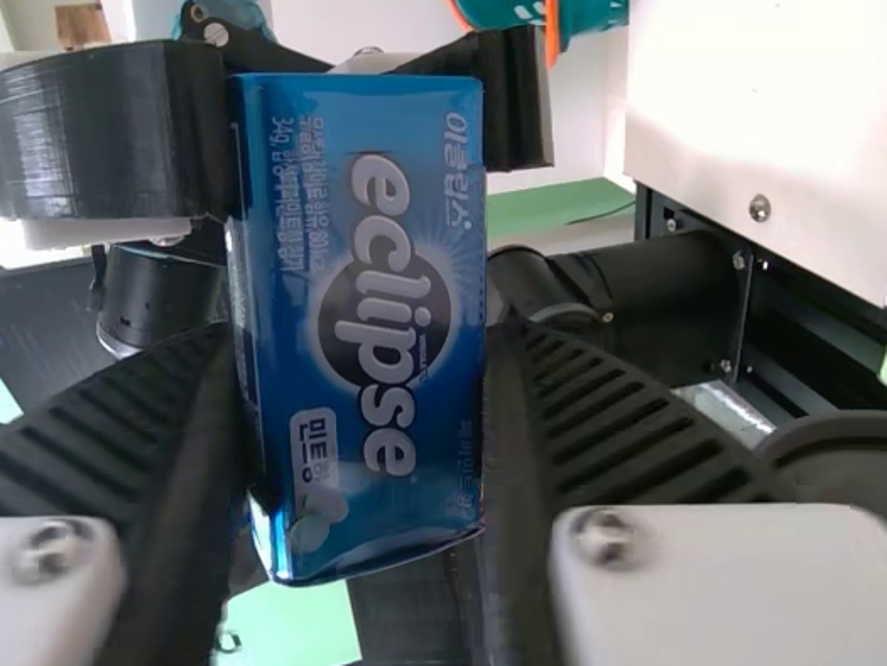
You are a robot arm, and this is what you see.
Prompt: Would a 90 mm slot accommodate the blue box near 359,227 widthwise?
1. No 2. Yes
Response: 2

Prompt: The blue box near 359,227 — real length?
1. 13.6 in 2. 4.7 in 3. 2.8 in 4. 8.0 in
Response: 3

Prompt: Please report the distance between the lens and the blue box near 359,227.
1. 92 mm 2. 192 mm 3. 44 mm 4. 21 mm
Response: 1

